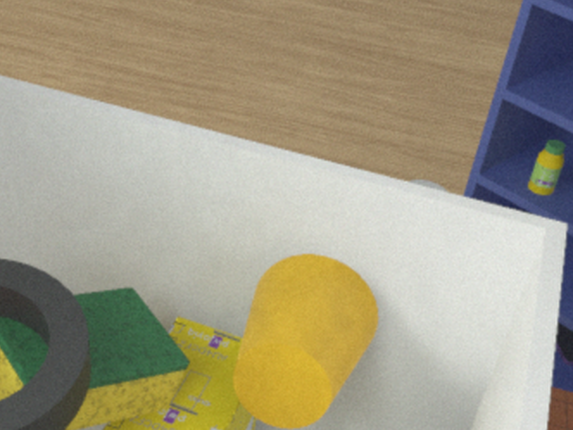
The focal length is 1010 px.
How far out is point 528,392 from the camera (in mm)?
443

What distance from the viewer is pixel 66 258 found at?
2.151 feet

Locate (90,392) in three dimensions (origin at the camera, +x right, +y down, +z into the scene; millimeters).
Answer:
(-99, 90, 505)

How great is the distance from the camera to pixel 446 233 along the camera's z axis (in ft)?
1.87

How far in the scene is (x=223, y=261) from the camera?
2.041ft

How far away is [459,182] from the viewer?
249.2 centimetres

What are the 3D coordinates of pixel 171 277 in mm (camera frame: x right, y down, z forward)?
(-73, 40, 640)

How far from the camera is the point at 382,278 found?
23.52 inches

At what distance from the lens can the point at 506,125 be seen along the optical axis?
5.938ft

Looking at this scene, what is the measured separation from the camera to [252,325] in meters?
0.56

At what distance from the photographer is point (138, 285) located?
651 mm
